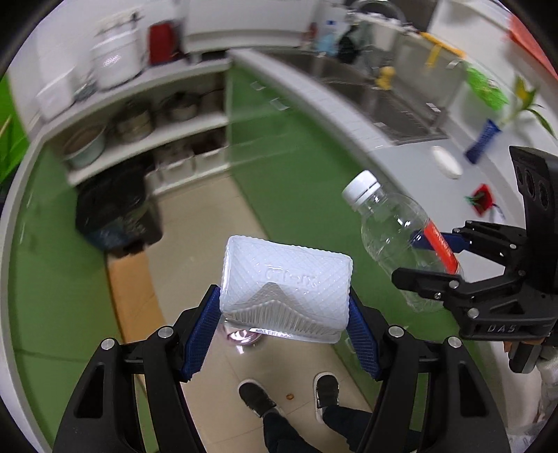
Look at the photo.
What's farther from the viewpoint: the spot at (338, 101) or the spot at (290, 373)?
The spot at (290, 373)

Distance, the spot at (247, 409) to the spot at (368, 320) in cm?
101.4 centimetres

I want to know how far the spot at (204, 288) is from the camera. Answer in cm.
99.2 centimetres

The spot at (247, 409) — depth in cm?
73.4 centimetres

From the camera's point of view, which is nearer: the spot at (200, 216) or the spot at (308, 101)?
The spot at (308, 101)

